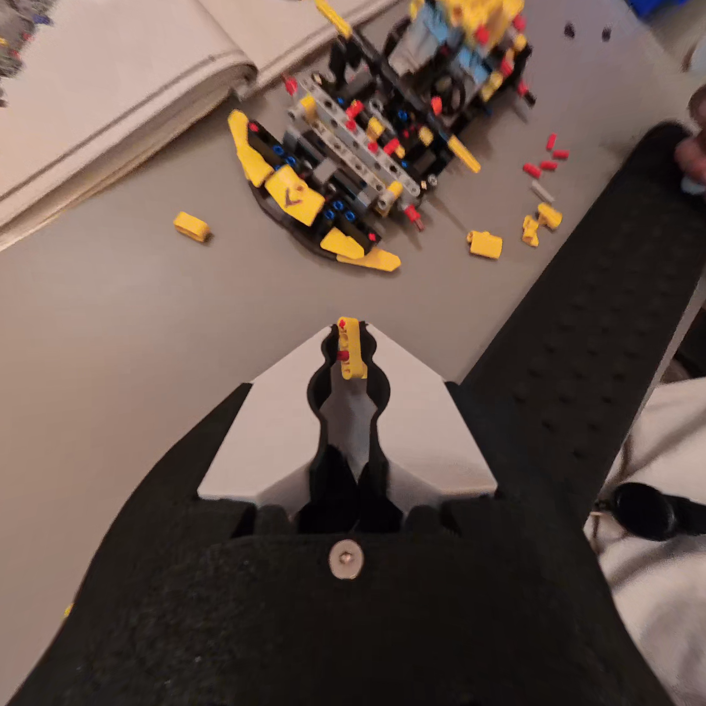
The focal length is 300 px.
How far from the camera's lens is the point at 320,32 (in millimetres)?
193

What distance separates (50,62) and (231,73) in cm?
7.9

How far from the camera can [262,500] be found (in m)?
0.063

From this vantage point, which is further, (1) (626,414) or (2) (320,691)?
(1) (626,414)

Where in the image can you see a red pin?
(343, 355)

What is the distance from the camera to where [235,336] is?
6.06 inches

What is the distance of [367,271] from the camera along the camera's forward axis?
0.597 feet

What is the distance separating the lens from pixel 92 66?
0.463 feet

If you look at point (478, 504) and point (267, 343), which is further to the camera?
point (267, 343)

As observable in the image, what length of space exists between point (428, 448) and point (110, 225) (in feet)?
0.578

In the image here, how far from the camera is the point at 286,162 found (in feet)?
0.495

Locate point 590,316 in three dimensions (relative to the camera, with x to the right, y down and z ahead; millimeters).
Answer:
(161, -25, 200)

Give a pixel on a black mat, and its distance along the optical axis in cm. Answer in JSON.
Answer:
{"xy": [573, 305], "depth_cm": 20.0}

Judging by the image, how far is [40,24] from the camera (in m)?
0.137

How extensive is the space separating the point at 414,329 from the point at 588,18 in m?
0.390

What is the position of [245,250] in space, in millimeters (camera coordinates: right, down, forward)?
(-59, -56, 162)

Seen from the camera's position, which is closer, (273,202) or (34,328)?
(34,328)

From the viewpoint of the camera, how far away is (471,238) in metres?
0.203

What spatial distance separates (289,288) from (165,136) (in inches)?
3.88
